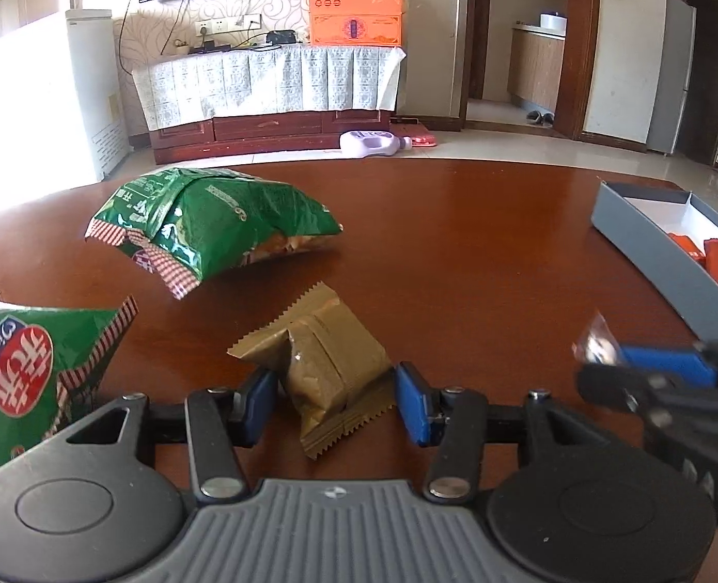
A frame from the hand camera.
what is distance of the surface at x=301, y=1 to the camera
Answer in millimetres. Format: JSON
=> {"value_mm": 1595}
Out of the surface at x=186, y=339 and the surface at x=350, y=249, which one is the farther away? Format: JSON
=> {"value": "surface at x=350, y=249"}
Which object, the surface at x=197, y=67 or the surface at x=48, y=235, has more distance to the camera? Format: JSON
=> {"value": "surface at x=197, y=67"}
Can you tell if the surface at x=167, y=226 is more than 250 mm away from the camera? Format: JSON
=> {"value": false}
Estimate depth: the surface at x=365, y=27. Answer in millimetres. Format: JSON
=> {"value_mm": 1398}
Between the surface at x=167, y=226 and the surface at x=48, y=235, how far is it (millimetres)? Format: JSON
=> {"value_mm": 223}
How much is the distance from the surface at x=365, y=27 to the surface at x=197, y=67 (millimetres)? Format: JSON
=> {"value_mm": 763}
